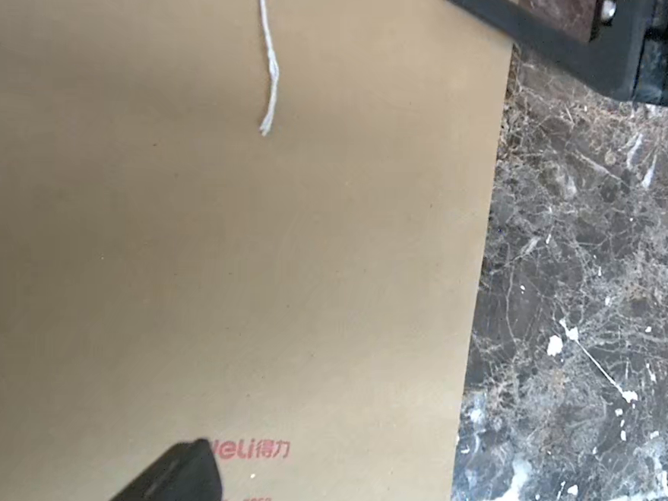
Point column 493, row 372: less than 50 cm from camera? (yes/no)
Yes

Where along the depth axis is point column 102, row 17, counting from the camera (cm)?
It's roughly 15.9 cm from the lens.

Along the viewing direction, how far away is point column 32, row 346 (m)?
0.153 m, roughly.

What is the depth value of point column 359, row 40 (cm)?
Depth: 18.6 cm.

